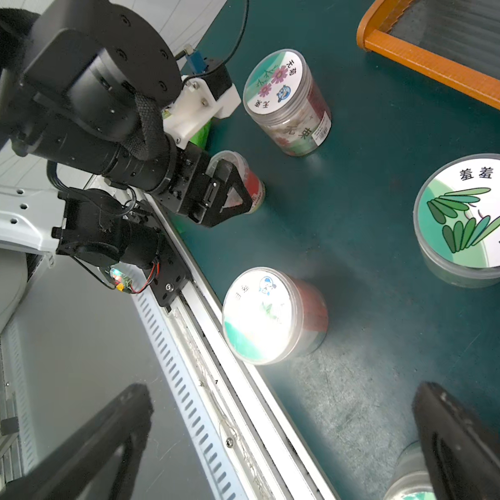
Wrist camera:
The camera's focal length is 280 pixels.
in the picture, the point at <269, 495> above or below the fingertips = below
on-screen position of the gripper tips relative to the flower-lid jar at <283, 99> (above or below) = below
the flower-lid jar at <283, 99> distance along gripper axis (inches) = 11.0
